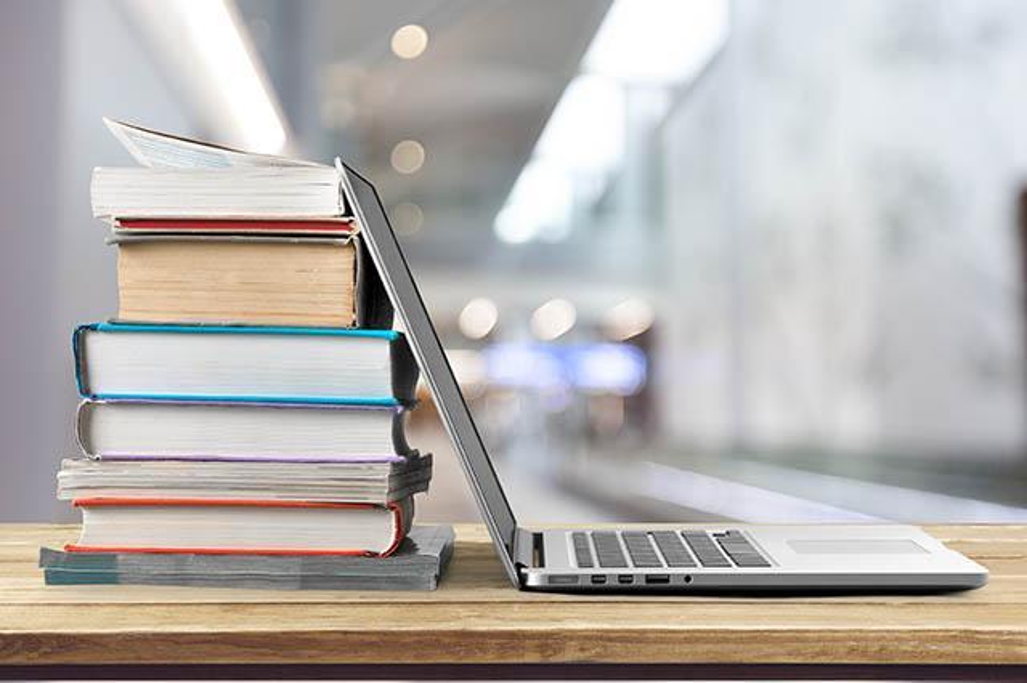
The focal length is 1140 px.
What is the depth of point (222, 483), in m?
0.79
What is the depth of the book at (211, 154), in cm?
83.2
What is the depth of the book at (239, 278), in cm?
81.6
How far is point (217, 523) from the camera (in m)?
0.80
